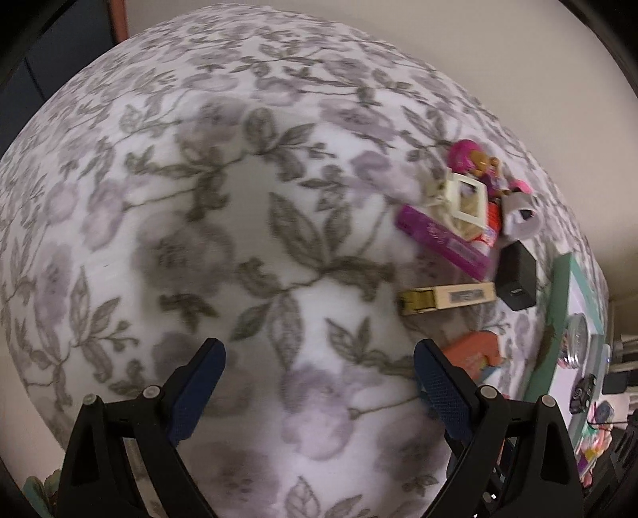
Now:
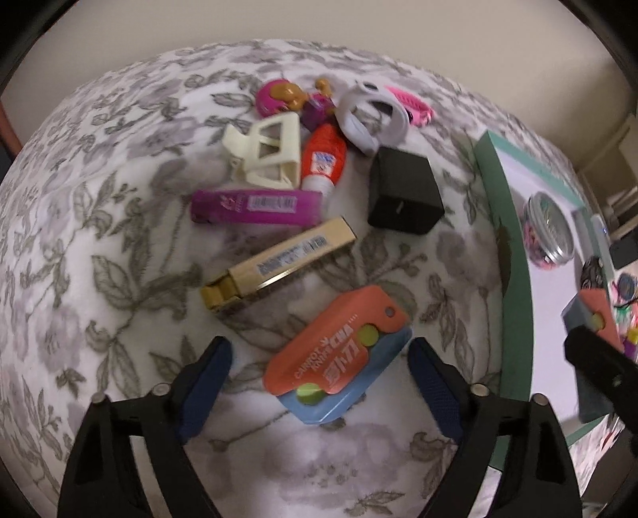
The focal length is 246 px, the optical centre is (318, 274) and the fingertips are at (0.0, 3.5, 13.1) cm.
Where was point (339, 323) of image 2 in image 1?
[475, 349]
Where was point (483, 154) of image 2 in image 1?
[560, 269]
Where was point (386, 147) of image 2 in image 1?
[520, 242]
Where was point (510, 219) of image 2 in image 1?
[559, 324]
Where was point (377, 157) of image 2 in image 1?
[513, 247]
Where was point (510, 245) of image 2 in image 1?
[552, 341]
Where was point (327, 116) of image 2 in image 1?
[494, 194]
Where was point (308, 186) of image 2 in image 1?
[477, 247]
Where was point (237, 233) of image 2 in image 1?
[424, 254]
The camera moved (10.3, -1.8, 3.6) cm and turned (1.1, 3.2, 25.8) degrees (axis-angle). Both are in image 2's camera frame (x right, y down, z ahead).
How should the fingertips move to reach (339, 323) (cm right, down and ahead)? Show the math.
Same point in image 1: (475, 349)
Lens distortion: too large to triangulate
Estimated depth ≈ 10.5 cm
Right of the camera = (x - centre x) · depth / focal length = (339 - 318) · 10.5 / 246 = 0.9 cm
Down from the camera = (y - centre y) · depth / focal length = (323 - 274) · 10.5 / 246 = 2.1 cm
Offset = (right, down, depth) - fingertips = (0.9, 2.1, 10.5) - (0.0, 3.5, 13.1) = (0.9, -1.4, -2.6) cm
Would closing now pinch that exact spot? no
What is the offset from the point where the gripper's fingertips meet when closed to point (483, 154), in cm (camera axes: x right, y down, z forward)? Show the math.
Same point in image 1: (560, 269)
Lens distortion: too large to triangulate
Estimated depth ≈ 17.6 cm
Right of the camera ≈ 15.9 cm
Down from the camera ≈ -11.5 cm
Offset = (right, down, depth) - fingertips = (15.9, -11.5, 17.6) - (0.0, 3.5, 13.1) = (15.9, -15.0, 4.5) cm
Would closing now pinch that exact spot? no
